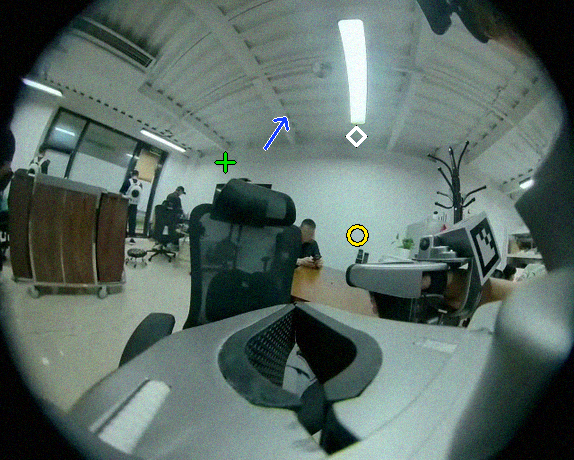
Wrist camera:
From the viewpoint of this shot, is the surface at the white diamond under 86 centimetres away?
No.
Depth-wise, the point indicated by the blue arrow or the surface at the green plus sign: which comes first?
The point indicated by the blue arrow.
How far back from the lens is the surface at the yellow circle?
Roughly 181 centimetres.
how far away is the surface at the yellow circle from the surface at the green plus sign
Roughly 318 centimetres.
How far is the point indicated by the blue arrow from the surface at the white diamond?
Roughly 118 centimetres.
